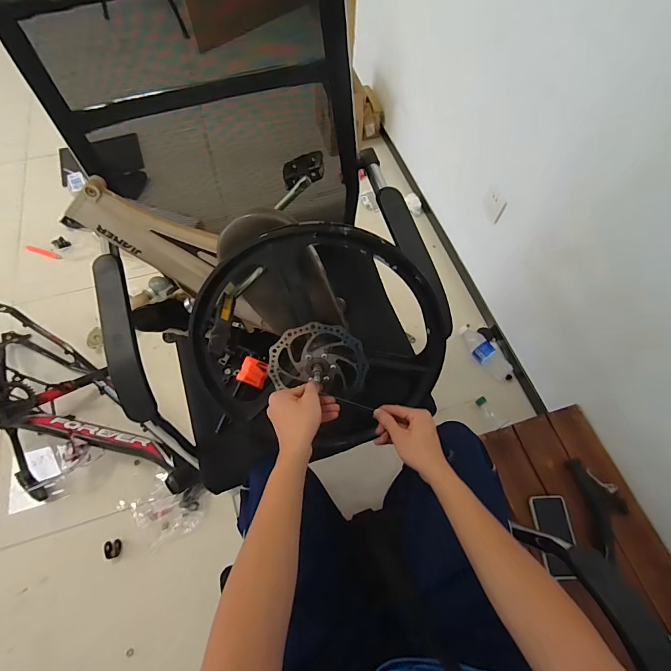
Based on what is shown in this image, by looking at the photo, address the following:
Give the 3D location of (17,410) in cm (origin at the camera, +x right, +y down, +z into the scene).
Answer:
(-89.1, 20.9, 104.7)

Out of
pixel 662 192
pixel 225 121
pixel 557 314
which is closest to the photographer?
pixel 662 192

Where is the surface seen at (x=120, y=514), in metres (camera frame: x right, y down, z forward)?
(-0.596, 0.496, 1.036)

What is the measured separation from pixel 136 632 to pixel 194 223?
4.244 ft

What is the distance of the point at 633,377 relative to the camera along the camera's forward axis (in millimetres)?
851

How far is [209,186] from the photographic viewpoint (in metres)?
1.745

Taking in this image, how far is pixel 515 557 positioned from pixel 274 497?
0.946 ft

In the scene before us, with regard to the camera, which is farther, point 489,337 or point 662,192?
point 489,337

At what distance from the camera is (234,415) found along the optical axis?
69.6cm

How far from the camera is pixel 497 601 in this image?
0.423m

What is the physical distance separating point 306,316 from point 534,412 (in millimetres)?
912

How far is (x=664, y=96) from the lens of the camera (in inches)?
24.63

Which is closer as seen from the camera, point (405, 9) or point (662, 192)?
point (662, 192)

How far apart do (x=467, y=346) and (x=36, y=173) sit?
1.902m

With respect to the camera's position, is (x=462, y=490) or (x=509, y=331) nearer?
(x=462, y=490)

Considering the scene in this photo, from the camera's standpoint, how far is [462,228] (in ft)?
4.251

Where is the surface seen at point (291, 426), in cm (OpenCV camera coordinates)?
(-5.8, 11.8, 48.6)

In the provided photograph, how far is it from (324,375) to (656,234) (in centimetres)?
67.8

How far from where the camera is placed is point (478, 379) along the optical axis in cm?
120.0

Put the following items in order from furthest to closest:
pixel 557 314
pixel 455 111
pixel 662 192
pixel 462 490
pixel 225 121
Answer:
1. pixel 225 121
2. pixel 455 111
3. pixel 557 314
4. pixel 662 192
5. pixel 462 490

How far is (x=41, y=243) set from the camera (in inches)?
62.46

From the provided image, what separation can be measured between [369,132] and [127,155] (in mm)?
1055

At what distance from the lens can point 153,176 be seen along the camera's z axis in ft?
5.359
